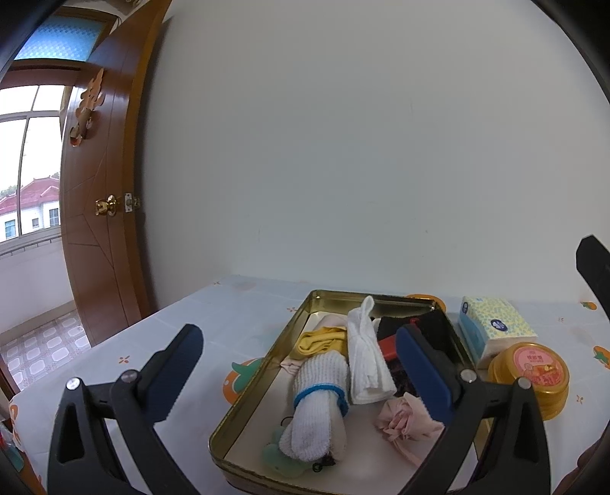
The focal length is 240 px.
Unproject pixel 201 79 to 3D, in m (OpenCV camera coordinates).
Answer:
(-0.278, -0.527, 0.479)

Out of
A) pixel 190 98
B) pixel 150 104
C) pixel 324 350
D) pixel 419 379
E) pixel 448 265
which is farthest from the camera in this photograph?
pixel 150 104

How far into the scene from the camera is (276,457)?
0.396 ft

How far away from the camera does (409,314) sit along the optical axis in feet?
1.039

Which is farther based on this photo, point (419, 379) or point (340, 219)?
point (340, 219)

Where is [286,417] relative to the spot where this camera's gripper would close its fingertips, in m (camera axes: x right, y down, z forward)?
(-0.010, 0.101, 0.038)

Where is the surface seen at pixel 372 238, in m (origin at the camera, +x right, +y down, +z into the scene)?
(0.151, -0.046, 0.454)

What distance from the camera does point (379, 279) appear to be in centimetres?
47.2

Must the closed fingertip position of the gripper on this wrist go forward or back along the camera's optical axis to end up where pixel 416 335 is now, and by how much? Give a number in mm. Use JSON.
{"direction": "back", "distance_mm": 43}

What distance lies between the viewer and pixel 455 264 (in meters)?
0.404

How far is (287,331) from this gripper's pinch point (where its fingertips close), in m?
0.126

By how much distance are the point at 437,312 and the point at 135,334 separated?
44.2 cm

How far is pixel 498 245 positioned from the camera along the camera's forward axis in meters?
0.355

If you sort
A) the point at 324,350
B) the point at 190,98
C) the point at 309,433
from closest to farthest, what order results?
the point at 309,433
the point at 324,350
the point at 190,98

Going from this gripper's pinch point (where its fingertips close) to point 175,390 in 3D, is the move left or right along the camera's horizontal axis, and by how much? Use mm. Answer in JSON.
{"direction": "left", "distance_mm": 47}

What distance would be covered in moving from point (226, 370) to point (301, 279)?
0.318 metres

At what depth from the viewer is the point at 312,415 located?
5.54 inches

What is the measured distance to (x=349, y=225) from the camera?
463 millimetres

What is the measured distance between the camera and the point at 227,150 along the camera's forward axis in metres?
0.511

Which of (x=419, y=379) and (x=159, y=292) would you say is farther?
(x=159, y=292)

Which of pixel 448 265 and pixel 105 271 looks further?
pixel 105 271

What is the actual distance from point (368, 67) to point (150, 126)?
69.2 cm

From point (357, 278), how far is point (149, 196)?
2.267ft

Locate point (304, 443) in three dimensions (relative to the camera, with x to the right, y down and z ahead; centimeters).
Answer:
(0.4, 11.9, 11.8)

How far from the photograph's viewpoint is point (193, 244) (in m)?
0.618

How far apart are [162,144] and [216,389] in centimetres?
71.3

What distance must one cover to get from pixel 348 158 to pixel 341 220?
0.129 metres
